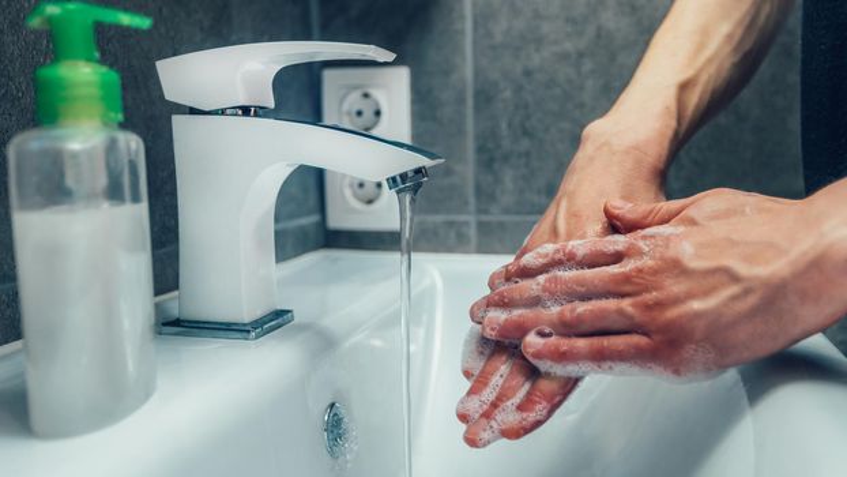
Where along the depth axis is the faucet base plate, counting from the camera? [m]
0.568
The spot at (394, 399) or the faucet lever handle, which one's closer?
faucet lever handle
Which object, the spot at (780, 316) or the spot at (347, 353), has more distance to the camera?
spot at (347, 353)
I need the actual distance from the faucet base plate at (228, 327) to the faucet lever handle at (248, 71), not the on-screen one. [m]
0.124
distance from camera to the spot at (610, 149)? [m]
0.632
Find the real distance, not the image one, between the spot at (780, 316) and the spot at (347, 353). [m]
0.221
